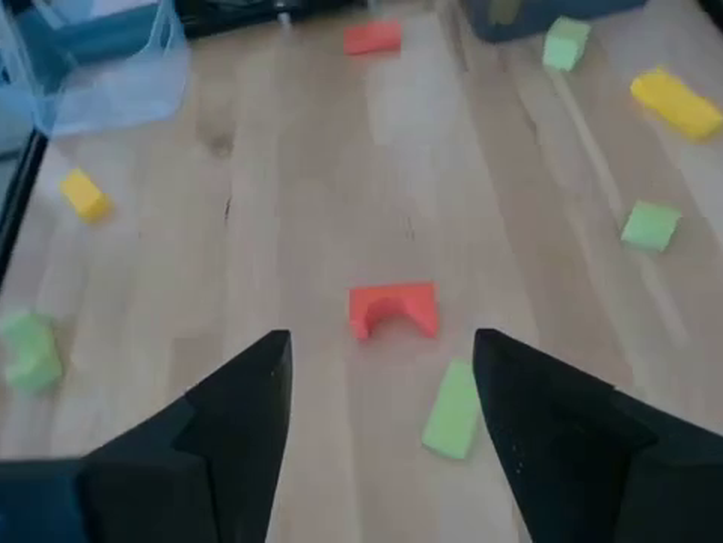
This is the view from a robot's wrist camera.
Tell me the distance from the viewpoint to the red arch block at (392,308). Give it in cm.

The camera is 36.9 centimeters from the red arch block at (392,308).

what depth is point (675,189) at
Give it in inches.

15.5 inches from the camera.

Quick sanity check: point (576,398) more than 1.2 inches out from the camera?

Yes.

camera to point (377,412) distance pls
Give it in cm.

Around 34.5 centimeters.

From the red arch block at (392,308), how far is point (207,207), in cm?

21.6 centimeters

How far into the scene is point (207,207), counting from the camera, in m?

Estimated at 0.465 meters.

